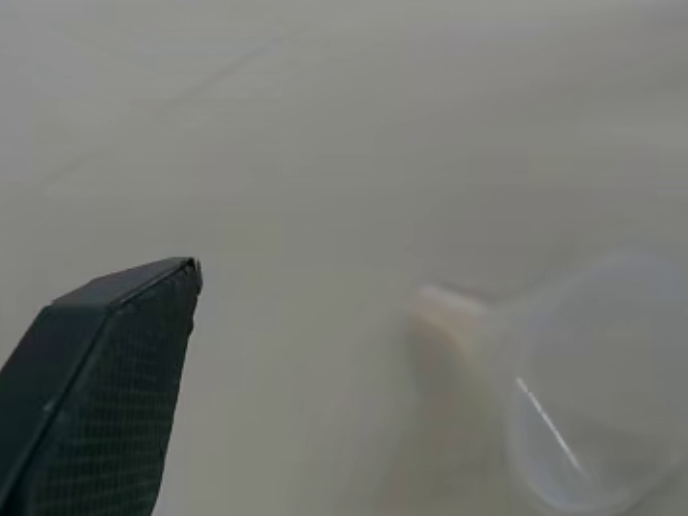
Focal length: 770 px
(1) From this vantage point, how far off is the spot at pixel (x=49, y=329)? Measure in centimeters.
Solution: 7.3 centimeters from the camera.
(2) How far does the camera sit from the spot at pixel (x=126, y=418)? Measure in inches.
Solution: Approximately 3.0 inches.
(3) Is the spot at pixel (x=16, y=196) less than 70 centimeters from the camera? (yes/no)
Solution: Yes
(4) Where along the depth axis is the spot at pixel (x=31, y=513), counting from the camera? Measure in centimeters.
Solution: It's about 6.0 centimeters away.
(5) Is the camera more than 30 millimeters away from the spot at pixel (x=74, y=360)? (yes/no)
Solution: Yes
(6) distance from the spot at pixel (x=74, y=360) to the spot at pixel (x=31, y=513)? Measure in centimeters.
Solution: That's roughly 1.4 centimeters.
